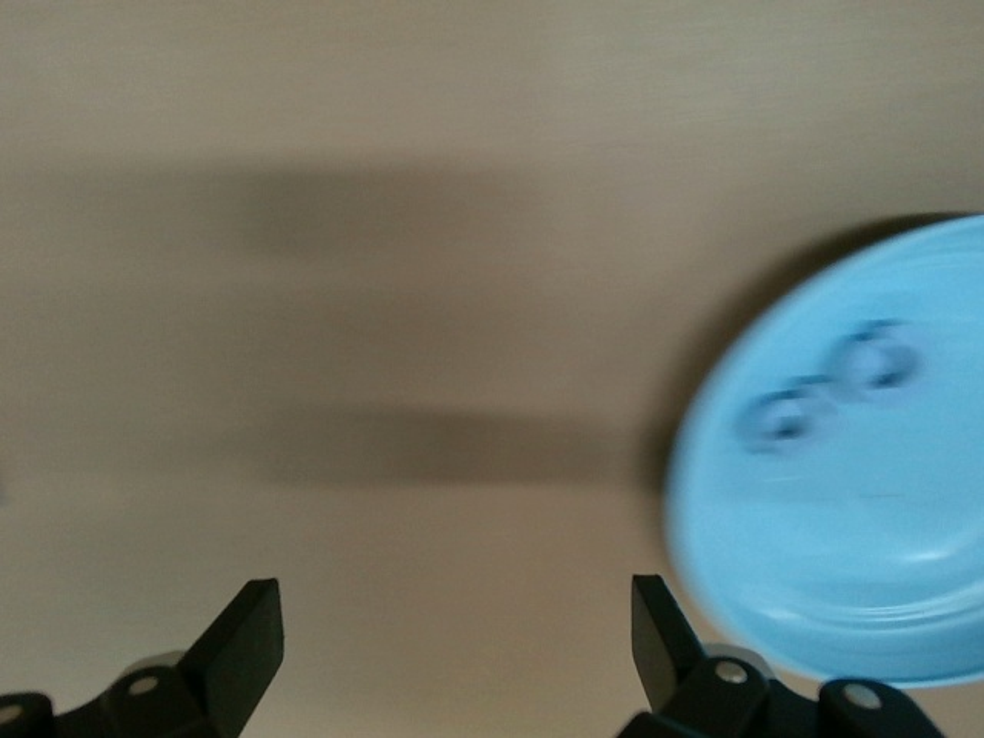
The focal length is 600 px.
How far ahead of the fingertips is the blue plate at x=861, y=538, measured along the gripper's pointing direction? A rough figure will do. 8cm
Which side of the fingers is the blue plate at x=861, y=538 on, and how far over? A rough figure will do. right 16cm
